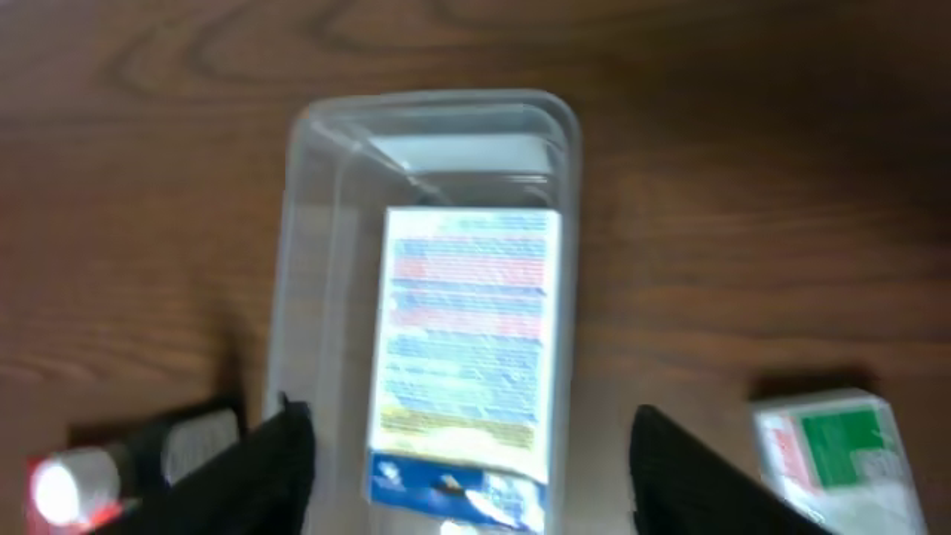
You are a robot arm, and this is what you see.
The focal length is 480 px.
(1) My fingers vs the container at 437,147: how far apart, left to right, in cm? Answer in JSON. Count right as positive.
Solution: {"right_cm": -1.8}
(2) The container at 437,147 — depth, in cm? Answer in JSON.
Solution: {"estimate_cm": 24.7}
